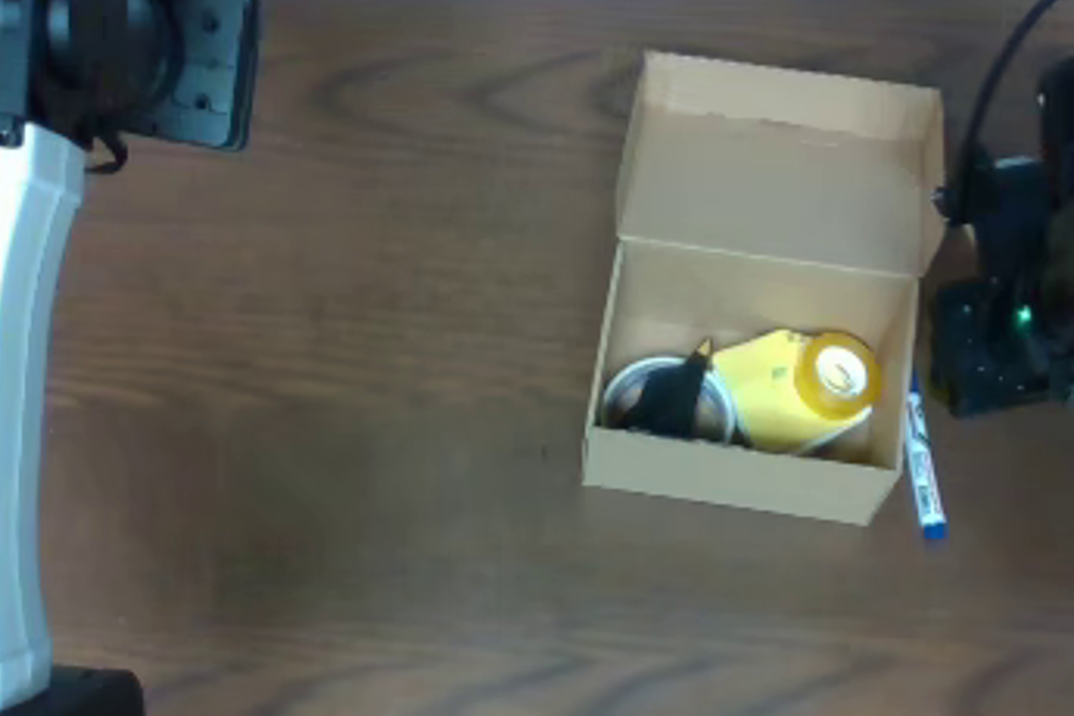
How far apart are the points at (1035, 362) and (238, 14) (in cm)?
40.9
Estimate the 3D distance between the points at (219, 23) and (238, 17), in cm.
0.8
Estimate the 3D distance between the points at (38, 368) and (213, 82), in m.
0.190
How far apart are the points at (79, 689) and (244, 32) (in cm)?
28.1
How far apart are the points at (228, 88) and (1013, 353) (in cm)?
39.7
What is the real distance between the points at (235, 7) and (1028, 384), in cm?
42.4
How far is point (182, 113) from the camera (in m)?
0.596
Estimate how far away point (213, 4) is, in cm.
58.6
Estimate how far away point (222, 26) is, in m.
0.588
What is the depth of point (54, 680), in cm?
50.2
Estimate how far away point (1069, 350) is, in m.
0.676
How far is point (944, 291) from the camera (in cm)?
72.8
